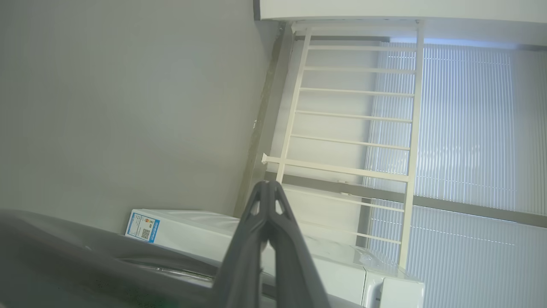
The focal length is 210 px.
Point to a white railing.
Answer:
(351, 119)

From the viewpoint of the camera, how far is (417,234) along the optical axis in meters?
1.082

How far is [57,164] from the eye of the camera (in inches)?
16.98

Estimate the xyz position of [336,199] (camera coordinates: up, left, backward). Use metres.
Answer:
(-0.277, -0.353, -1.163)

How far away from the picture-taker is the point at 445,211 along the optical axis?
107.2cm

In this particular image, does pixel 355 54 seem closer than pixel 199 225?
No

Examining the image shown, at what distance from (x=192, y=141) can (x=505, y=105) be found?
164.6cm

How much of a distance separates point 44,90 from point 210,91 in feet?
1.839

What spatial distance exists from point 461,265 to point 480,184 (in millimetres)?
430

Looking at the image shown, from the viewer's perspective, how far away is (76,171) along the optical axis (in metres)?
0.468

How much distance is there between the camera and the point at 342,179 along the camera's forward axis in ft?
3.893

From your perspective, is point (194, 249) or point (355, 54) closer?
point (194, 249)

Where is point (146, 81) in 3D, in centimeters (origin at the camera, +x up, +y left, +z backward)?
(20.2, 37.7, -61.7)

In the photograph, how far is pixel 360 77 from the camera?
1258mm

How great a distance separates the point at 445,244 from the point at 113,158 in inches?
58.31

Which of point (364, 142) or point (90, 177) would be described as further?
point (364, 142)

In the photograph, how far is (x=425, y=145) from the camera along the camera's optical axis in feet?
3.776

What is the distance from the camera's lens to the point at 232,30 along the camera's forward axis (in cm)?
100.8
